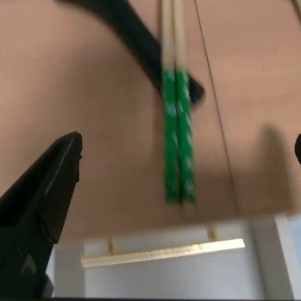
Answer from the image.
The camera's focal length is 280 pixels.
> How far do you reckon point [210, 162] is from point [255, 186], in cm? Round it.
about 3 cm
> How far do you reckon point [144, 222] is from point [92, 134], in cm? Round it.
about 6 cm
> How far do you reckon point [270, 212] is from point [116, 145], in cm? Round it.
about 10 cm
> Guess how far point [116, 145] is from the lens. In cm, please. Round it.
about 18 cm
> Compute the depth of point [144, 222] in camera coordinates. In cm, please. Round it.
about 16 cm
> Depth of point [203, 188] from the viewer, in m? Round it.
about 0.16 m
